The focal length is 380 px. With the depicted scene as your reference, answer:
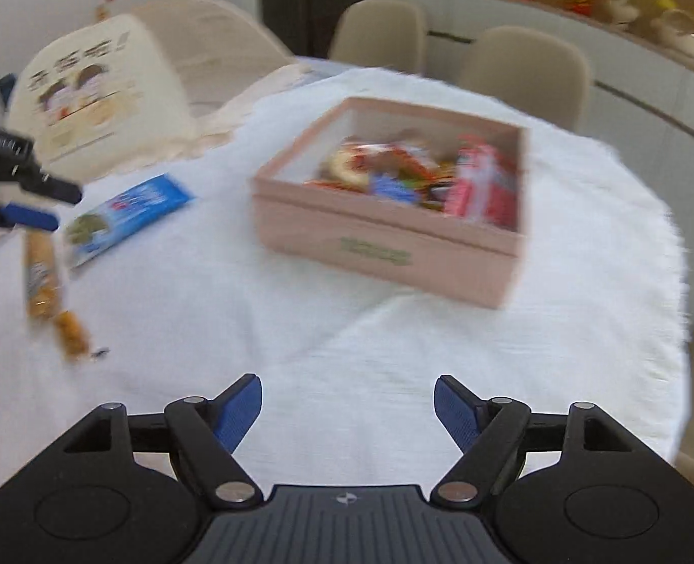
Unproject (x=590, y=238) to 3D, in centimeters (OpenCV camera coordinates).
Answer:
(23.1, -4.4, 30.4)

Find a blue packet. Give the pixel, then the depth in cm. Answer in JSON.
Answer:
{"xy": [129, 214], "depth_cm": 33.7}

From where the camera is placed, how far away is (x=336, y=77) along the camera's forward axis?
0.630 metres

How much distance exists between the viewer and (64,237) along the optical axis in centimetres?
31.3

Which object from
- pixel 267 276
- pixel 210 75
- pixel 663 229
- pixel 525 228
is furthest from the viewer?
pixel 210 75

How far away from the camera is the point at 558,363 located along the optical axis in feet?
0.723

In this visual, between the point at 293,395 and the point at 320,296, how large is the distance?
0.256 feet

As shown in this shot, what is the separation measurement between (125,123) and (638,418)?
2.095 feet

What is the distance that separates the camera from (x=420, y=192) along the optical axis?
0.306 metres

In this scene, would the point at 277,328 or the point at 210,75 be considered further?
the point at 210,75

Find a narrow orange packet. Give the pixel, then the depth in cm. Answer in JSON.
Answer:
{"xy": [41, 279], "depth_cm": 25.8}

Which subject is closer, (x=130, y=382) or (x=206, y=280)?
(x=130, y=382)

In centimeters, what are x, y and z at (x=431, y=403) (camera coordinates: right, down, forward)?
(5.0, 7.1, 20.9)

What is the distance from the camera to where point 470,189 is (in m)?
0.277

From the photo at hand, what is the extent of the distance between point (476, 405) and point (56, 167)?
594 mm

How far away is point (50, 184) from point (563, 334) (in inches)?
14.79

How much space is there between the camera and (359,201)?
9.06 inches

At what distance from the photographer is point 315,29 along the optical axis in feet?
5.184

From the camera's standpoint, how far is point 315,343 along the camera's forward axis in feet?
0.792

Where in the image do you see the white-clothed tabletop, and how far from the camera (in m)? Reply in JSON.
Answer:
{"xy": [291, 355], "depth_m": 0.235}

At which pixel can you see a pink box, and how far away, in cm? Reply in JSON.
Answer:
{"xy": [387, 249], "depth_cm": 24.5}
